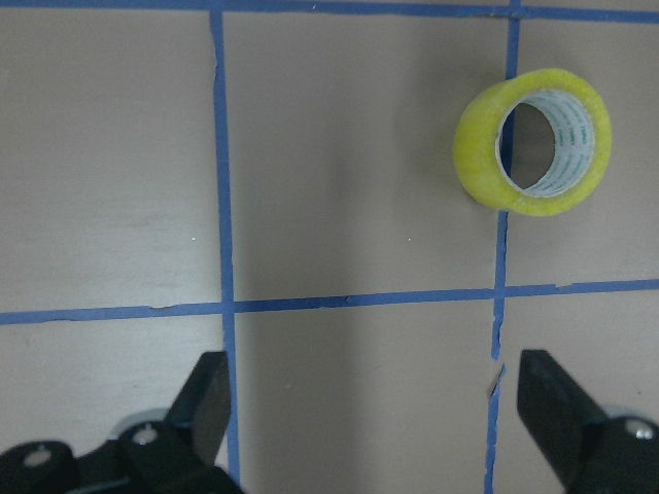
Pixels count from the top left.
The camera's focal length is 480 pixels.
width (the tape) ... 12 cm.
